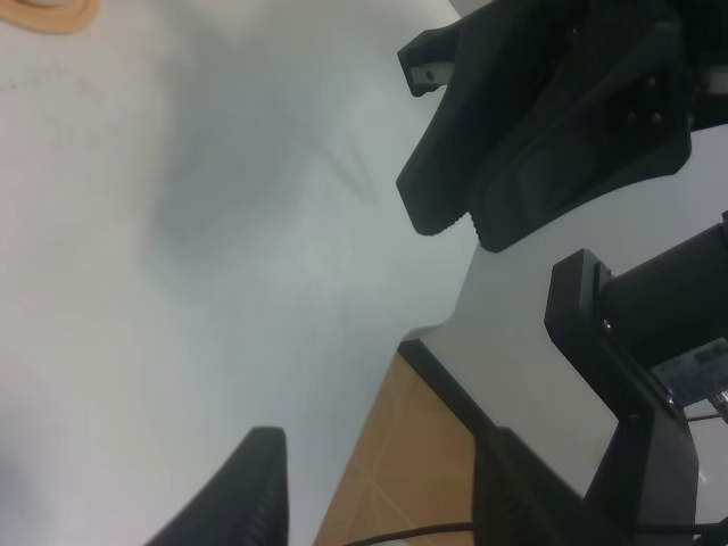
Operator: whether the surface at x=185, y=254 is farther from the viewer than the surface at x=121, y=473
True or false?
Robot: true
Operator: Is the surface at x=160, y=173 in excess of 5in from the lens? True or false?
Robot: true
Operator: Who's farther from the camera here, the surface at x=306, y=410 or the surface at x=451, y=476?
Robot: The surface at x=451, y=476 is further.
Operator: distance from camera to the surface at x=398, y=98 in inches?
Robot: About 19.5in from the camera.
